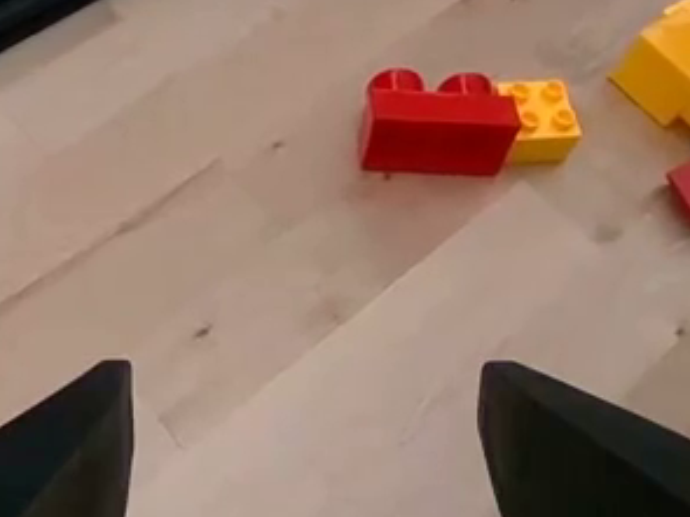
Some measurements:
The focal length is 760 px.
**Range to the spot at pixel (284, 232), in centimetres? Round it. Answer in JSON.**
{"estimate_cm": 33}

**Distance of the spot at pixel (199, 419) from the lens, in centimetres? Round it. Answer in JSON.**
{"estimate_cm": 28}

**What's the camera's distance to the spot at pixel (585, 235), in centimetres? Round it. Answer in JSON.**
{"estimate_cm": 35}

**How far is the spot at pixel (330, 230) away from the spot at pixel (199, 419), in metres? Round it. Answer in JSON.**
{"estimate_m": 0.10}

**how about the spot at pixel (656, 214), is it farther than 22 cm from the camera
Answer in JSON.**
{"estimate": true}

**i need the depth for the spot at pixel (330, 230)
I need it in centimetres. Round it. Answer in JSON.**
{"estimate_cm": 33}

